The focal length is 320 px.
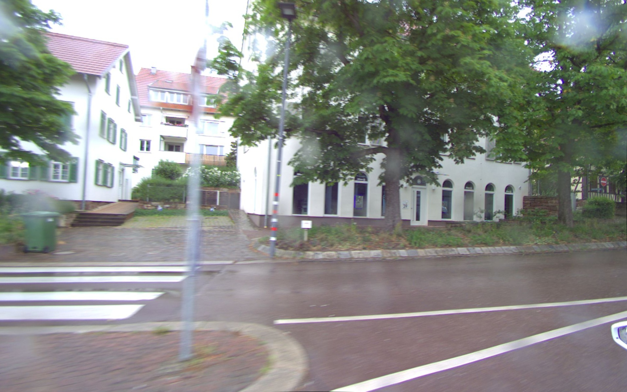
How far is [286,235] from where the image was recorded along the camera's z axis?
1000cm

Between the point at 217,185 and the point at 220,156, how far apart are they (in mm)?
12580

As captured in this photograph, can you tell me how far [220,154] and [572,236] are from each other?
29994 millimetres

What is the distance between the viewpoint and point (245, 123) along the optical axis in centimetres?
1033

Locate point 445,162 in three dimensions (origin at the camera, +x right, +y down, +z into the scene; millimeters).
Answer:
(7910, -2103, 19684)

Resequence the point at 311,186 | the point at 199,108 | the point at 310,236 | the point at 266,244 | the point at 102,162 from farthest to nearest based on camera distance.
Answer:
1. the point at 102,162
2. the point at 311,186
3. the point at 310,236
4. the point at 266,244
5. the point at 199,108

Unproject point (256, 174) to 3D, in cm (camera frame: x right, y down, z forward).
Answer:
(-304, -119, 1650)

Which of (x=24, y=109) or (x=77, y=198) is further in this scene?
(x=77, y=198)

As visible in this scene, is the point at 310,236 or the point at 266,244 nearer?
the point at 266,244

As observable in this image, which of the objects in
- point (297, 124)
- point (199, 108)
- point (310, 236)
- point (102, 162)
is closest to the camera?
point (199, 108)

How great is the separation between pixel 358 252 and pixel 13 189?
708 inches

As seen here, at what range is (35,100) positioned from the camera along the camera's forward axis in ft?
32.7

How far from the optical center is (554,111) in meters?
11.7

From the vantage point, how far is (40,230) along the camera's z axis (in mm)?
8530

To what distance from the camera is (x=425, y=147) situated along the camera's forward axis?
40.0 ft

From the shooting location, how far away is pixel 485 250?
377 inches

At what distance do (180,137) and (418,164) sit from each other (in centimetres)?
2944

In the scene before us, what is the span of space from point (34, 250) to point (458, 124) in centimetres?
1324

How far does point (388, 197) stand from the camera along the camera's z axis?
11.5 m

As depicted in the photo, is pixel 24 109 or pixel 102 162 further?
pixel 102 162

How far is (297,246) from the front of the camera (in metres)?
8.58

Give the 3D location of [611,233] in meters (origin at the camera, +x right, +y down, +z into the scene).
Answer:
(10.98, 1.26, 11.94)

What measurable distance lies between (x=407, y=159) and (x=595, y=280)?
26.5 ft
